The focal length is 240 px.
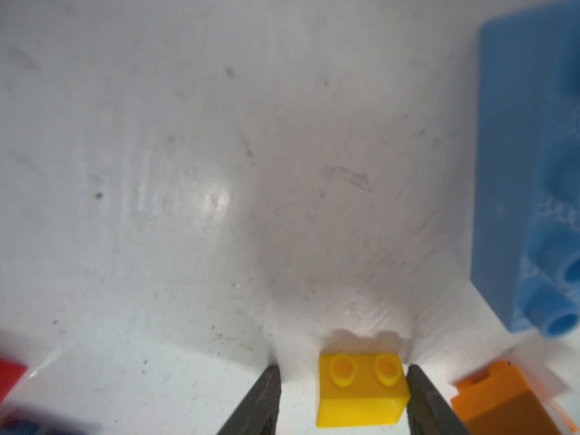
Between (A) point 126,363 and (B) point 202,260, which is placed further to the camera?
(A) point 126,363

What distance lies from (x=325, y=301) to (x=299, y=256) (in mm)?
18

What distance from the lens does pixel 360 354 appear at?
8.6cm

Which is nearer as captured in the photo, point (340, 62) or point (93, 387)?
point (340, 62)

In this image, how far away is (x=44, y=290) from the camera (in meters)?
0.07

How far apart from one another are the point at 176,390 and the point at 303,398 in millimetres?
50

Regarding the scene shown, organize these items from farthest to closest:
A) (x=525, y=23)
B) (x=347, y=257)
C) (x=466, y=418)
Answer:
(x=466, y=418) > (x=347, y=257) > (x=525, y=23)

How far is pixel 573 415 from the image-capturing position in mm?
110

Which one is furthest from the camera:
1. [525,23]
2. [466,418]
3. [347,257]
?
[466,418]

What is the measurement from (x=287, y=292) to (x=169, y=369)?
55 mm

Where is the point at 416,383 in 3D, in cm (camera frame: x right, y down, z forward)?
(4.3, 5.4, 7.4)

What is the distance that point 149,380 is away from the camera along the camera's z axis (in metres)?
0.10

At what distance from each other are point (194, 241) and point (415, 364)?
0.09 m

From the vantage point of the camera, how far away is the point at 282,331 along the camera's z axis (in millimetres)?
81

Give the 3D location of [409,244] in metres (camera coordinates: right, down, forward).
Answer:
(0.033, 0.007, 0.061)

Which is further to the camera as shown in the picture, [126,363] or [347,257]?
[126,363]

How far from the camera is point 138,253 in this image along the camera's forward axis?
2.69 inches

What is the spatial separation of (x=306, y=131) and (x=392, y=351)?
0.08m

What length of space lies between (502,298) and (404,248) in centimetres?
2.8

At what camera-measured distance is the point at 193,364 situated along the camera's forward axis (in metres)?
0.09

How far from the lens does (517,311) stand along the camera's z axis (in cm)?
5.1

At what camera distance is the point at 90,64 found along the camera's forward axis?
1.96 inches

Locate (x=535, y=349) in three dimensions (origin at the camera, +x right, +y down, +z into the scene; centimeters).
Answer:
(10.1, 5.1, 8.2)
